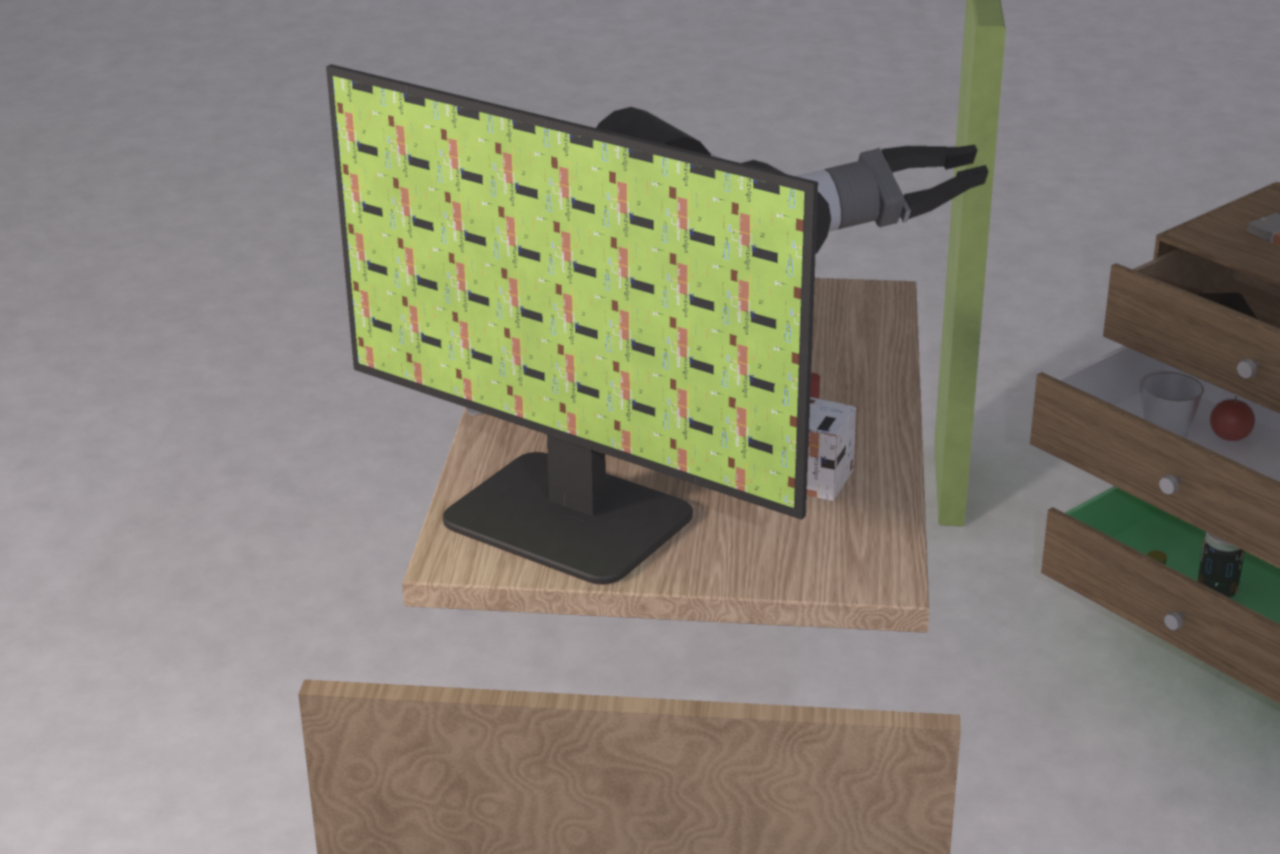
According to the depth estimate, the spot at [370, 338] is 2.13m from the camera.
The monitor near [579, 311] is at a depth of 1.95m.
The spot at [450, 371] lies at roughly 2.08m from the camera.
